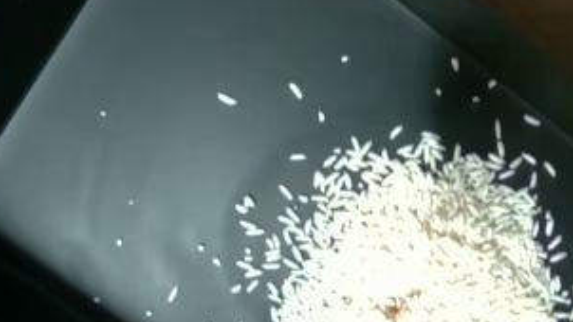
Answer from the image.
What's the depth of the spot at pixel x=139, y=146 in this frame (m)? 0.235 metres
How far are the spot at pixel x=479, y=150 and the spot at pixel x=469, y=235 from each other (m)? 0.031 metres
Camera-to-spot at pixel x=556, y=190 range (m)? 0.211 metres
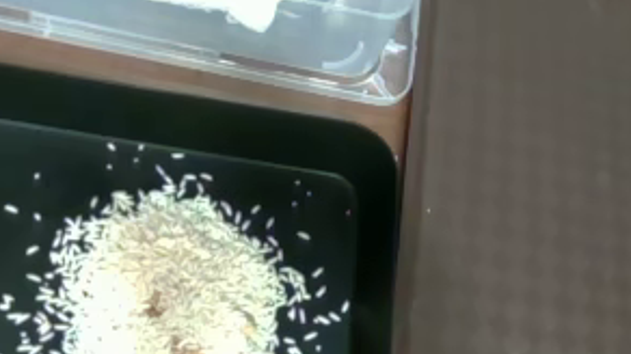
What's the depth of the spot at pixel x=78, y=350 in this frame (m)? 0.315 metres
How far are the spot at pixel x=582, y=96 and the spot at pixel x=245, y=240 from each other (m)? 0.231 metres
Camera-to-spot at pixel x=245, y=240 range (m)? 0.352 metres
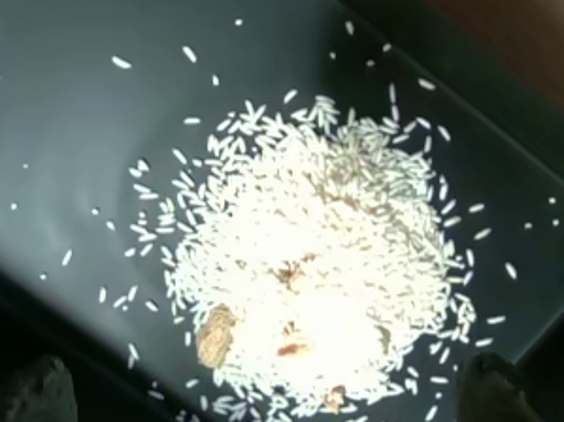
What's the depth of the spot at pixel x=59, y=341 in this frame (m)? 0.239 metres
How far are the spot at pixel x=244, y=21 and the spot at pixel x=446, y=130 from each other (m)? 0.081 metres
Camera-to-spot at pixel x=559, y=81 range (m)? 0.219 metres
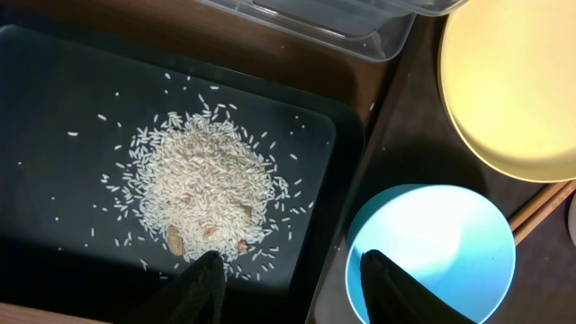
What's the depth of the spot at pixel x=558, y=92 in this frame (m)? 0.225 metres
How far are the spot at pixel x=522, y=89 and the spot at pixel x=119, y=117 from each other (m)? 0.305 metres
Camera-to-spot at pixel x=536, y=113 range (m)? 0.227 metres
